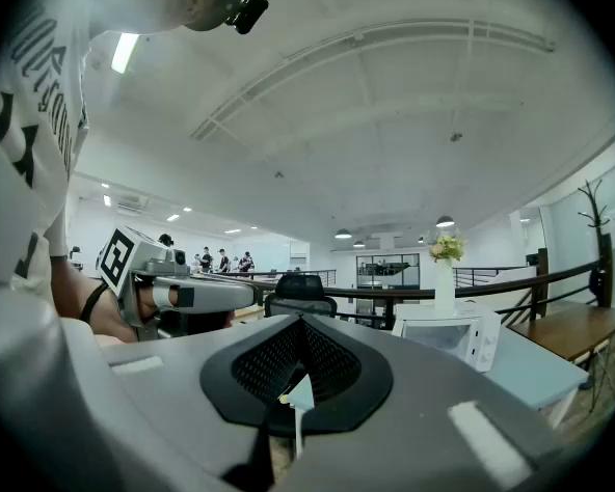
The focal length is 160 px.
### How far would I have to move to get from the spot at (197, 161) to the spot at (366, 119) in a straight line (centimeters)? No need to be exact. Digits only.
310

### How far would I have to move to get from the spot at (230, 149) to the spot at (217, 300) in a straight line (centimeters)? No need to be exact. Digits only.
353

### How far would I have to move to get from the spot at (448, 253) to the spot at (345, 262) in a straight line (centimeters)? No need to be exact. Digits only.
658

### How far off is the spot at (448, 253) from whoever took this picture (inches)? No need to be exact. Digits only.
22

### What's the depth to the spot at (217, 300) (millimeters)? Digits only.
138

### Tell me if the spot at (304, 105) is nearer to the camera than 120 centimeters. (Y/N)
N

